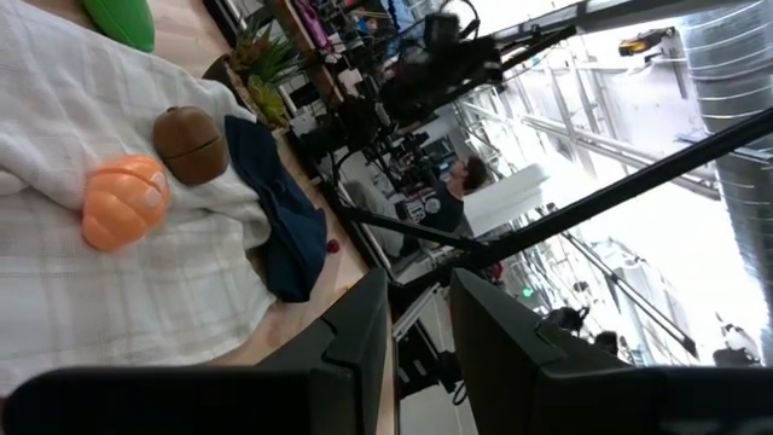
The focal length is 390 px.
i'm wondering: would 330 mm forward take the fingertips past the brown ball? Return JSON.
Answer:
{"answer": true}
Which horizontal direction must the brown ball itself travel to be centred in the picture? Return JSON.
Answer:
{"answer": "right"}
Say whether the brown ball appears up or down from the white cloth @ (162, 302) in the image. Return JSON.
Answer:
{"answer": "up"}
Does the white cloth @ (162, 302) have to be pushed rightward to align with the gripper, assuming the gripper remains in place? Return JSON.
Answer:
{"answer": true}
